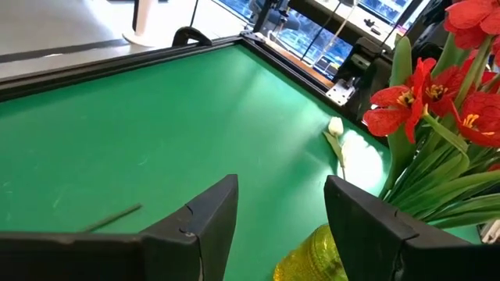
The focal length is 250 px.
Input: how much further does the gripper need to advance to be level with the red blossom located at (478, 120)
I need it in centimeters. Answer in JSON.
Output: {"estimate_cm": 3}
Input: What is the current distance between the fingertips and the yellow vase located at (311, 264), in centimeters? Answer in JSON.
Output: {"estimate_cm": 17}
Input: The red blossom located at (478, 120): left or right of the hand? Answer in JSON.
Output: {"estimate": "right"}
